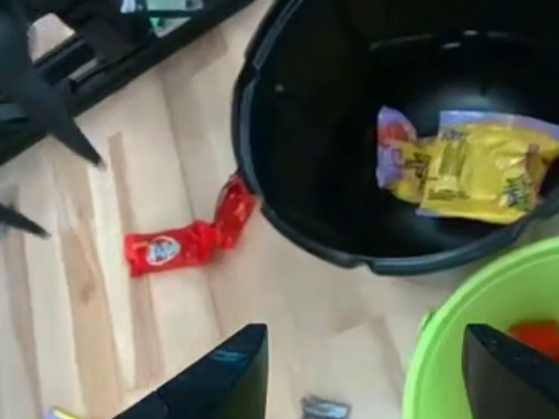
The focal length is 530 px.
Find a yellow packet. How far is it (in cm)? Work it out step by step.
Pixel: (485, 176)
Edges: (429, 164), (541, 179)
Apparent size = sqrt((541 - 429)^2 + (179 - 164)^2) = 113 px
Actual size ≈ 6.5 cm
Depth = focal length * actual size / apparent size = 530 * 6.5 / 113 = 30.5 cm
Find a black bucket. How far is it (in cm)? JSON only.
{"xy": [423, 44], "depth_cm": 32.2}
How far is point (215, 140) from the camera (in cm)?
43.9
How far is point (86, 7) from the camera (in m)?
0.42
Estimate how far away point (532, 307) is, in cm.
27.3
